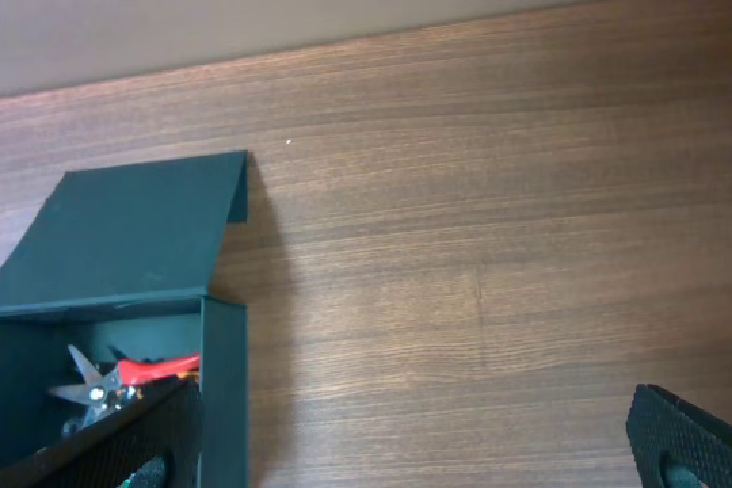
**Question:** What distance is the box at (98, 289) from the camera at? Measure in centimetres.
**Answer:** 36.4 cm.

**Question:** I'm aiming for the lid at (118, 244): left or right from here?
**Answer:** Should be left.

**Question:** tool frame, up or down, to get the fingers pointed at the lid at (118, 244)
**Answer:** Move the gripper down.

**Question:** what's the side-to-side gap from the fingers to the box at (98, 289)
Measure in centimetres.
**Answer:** It's 26.8 cm left.

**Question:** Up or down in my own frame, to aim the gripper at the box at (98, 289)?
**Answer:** The gripper should go down.

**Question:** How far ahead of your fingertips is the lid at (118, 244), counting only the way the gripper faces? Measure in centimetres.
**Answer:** The lid at (118, 244) is 28.4 cm ahead.

